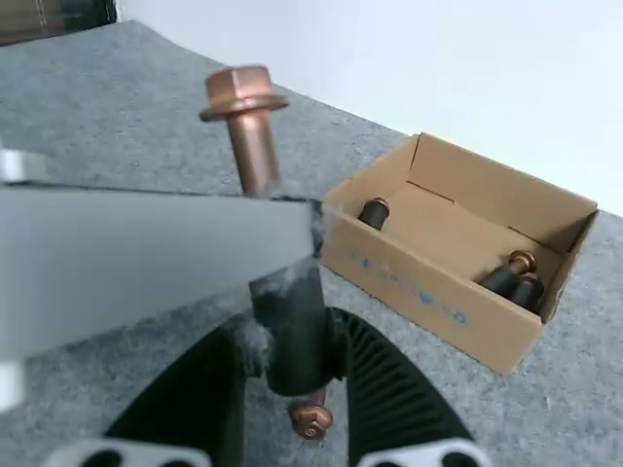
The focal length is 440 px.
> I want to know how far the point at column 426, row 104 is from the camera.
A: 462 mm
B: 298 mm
A
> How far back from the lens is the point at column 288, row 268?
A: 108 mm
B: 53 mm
A
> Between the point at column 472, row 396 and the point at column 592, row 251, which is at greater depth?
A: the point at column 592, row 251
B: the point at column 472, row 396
A
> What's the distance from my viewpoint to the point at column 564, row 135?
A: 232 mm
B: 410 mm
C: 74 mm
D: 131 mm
B
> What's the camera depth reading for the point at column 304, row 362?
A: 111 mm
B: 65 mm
A
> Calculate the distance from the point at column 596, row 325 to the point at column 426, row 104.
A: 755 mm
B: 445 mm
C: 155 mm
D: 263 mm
D
